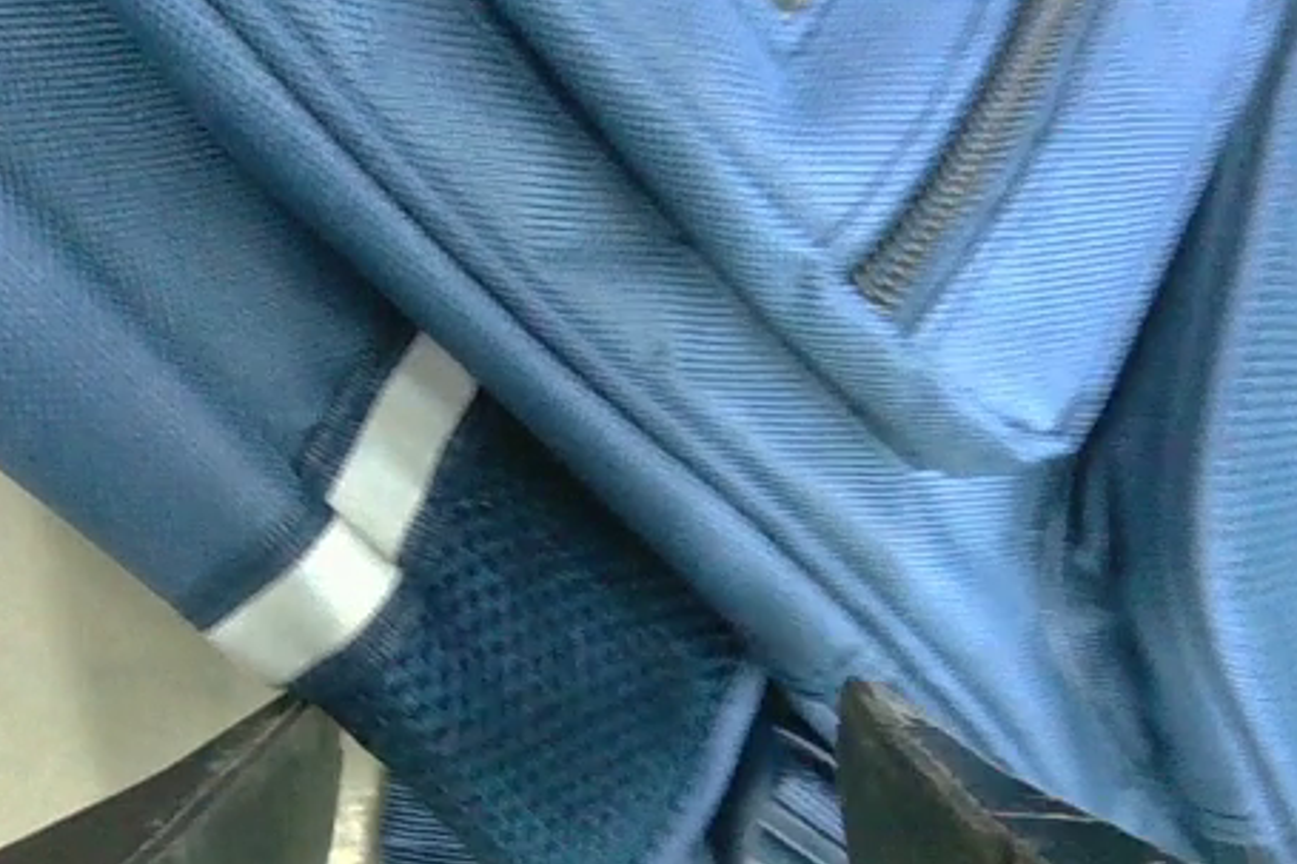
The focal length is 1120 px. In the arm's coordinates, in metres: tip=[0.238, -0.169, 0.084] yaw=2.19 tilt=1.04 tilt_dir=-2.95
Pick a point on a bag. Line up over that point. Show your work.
Bag: at (602, 317)
Spot straight below the gripper: (583, 712)
Gap right in the picture ≈ -0.015 m
Gap up in the picture ≈ 0.045 m
Picture right, in the arm's axes = (cos(yaw), sin(yaw)) = (cos(2.19), sin(2.19)) = (-0.580, 0.814)
Picture up, in the arm's axes = (-sin(yaw), cos(yaw)) = (-0.814, -0.580)
Move = gap right * picture right + gap up * picture up = -0.015 * (-0.580, 0.814) + 0.045 * (-0.814, -0.580) = (-0.028, -0.038) m
Target = tip + move = (0.238, -0.169) + (-0.028, -0.038) = (0.210, -0.207) m
Length of the move = sqrt((-0.028)^2 + (-0.038)^2) = 0.047 m
Lined up before the move (within 0.02 m)? 0.047 >= 0.02, so no
